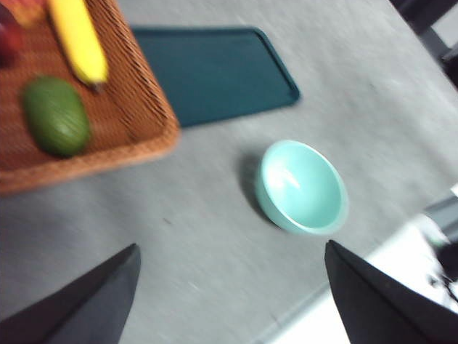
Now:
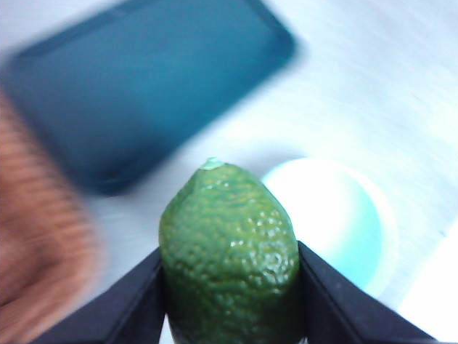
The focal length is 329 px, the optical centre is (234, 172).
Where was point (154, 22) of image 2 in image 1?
[221, 52]
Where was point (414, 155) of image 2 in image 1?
[363, 186]
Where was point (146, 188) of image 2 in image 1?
[195, 134]
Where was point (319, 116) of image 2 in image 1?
[307, 141]
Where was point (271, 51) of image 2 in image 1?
[285, 95]
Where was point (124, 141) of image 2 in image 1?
[188, 104]
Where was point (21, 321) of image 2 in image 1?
[126, 150]
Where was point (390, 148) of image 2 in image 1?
[348, 177]
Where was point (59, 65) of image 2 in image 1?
[161, 50]
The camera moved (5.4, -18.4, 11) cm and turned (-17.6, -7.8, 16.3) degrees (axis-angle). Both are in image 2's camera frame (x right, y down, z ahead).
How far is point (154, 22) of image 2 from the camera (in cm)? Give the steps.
Same point in image 1: (221, 52)
Lens distortion: small
Corrected for the turn = (221, 52) rotated by (17.6, 7.8, -16.3) degrees = (212, -76)
Shift in y = -76 − 22 = -98 px
Pixels from centre = -76 − 172 = -248 px
Depth = (focal length × move down − pixels from centre × move ahead) / shift = (329 × (-18.4) − (-248) × 11) / (-98) = (-6053.6 − (-2728)) / (-98) = -3325.6 / (-98) = 33.9 cm
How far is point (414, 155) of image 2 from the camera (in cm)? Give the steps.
Same point in image 1: (363, 186)
Lens distortion: small
Corrected for the turn = (363, 186) rotated by (17.6, 7.8, -16.3) degrees = (410, 32)
Shift in y = 32 − 155 = -123 px
Pixels from centre = 32 − 172 = -140 px
Depth = (focal length × move down − pixels from centre × move ahead) / shift = (329 × (-18.4) − (-140) × 11) / (-123) = (-6053.6 − (-1540)) / (-123) = -4513.6 / (-123) = 36.7 cm
